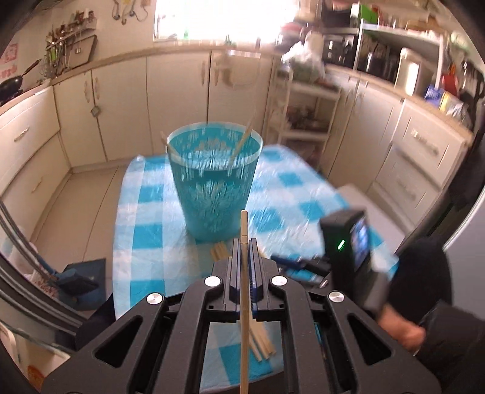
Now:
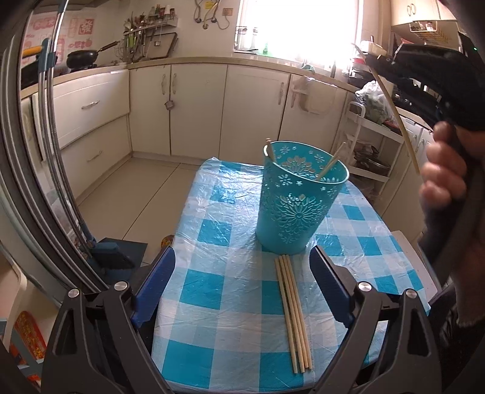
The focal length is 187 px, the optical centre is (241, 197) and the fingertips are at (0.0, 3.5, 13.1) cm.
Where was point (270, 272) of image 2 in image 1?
[208, 264]
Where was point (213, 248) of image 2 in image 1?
[148, 253]
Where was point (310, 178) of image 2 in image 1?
[223, 160]
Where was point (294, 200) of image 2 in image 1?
[205, 190]
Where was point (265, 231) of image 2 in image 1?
[192, 223]
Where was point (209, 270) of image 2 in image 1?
[149, 276]
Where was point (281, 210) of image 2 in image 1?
[195, 202]
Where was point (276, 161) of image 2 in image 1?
[184, 152]
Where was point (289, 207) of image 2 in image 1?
[202, 197]
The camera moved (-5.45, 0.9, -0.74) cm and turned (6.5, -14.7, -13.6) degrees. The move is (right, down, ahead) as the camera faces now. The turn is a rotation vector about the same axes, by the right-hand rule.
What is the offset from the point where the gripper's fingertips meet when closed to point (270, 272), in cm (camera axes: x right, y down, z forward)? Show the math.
Same point in image 1: (208, 264)
Lens distortion: too large to triangulate
Depth by eye ≈ 27.3 cm
Right of the camera ≈ 4.6 cm
Down from the camera ≈ 11.8 cm
From the fingertips = (right, down, depth) − fingertips = (4.6, 11.8, 27.3) − (0.0, 3.5, 13.1) = (4.6, 8.3, 14.2) cm
Is that point where the fingertips would close? no
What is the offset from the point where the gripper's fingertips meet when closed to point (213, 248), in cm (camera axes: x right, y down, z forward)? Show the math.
Same point in image 1: (148, 253)
Lens distortion: too large to triangulate
Depth by eye ≈ 29.7 cm
Right of the camera ≈ -4.5 cm
Down from the camera ≈ 8.4 cm
From the fingertips = (right, down, depth) − fingertips = (-4.5, 8.4, 29.7) − (0.0, 3.5, 13.1) = (-4.5, 4.9, 16.6) cm
Is that point where the fingertips would close? no
